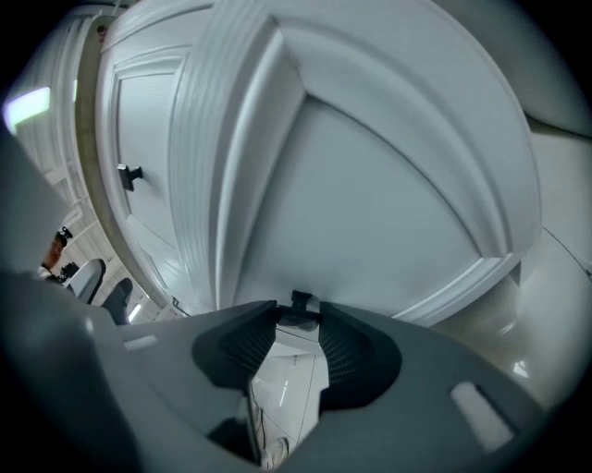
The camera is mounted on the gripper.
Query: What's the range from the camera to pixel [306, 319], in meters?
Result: 0.093 m
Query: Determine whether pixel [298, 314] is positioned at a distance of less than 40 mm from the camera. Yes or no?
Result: No
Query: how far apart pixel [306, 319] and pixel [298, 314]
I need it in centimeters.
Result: 0.7 cm
